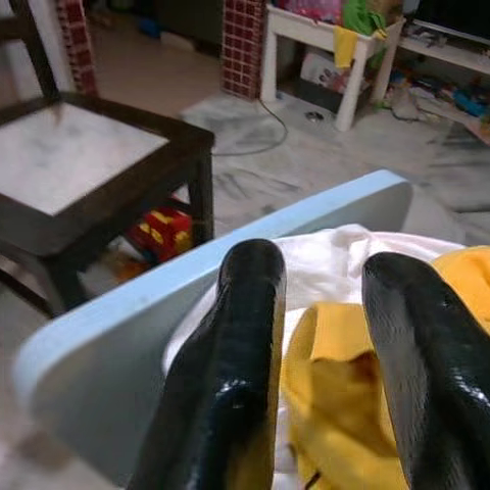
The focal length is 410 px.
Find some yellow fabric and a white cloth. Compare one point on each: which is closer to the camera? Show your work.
Yellow fabric: at (344, 36), depth ≈ 153.2 cm
White cloth: at (324, 260), depth ≈ 32.5 cm
Depths: 32.5 < 153.2
Closer to the camera: white cloth
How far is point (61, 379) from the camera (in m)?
0.251
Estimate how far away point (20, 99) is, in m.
0.923
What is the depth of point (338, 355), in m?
0.189
